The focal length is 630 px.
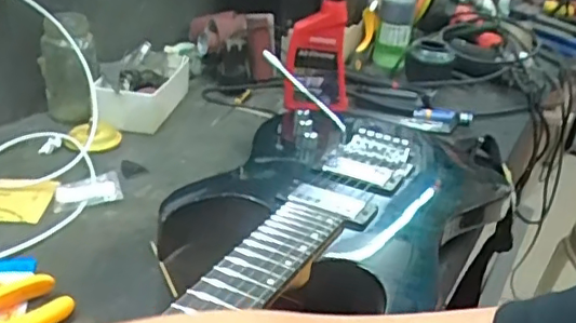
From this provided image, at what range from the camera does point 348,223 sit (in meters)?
0.568

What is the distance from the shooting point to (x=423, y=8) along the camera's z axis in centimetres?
142.0

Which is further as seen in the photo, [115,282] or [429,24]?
[429,24]

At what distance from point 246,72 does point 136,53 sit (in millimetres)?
179

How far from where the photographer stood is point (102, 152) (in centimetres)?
81.0

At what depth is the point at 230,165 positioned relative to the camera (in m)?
0.781

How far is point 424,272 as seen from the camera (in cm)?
63.8

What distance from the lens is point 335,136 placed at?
737 mm

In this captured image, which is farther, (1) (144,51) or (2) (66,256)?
(1) (144,51)

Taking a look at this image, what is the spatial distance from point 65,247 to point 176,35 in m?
0.563

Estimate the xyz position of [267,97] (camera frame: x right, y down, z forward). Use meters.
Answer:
(-0.034, -0.106, 1.039)

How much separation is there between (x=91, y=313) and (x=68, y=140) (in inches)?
12.31

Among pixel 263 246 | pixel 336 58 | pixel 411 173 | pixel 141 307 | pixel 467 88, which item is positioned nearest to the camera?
pixel 263 246

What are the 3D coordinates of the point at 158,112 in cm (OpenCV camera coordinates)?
(-17.4, -6.5, 84.2)

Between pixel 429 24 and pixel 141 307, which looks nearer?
pixel 141 307

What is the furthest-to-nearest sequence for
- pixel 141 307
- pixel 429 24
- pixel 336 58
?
pixel 429 24 → pixel 336 58 → pixel 141 307

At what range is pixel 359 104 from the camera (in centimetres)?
99.3

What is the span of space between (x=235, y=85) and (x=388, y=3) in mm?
463

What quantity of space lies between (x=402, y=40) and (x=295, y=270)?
2.585ft

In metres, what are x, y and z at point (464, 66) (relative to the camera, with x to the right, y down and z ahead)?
(0.322, -0.174, 1.139)

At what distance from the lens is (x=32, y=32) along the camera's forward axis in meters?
0.832

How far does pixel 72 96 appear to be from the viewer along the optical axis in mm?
855

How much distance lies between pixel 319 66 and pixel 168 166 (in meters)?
0.306
